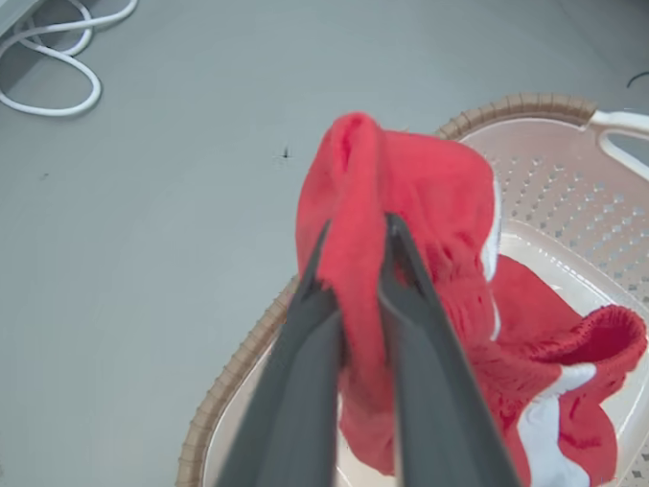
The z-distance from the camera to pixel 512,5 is 16.6 inches.
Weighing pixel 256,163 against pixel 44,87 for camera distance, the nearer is pixel 256,163.
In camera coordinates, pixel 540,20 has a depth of 16.2 inches.
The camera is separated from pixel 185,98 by 19.0 inches.
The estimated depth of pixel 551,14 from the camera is 16.1 inches.
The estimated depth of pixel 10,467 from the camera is 17.0 inches.
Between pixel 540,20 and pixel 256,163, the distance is 12.0 inches.
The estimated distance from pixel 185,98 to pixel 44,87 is 6.8 inches.
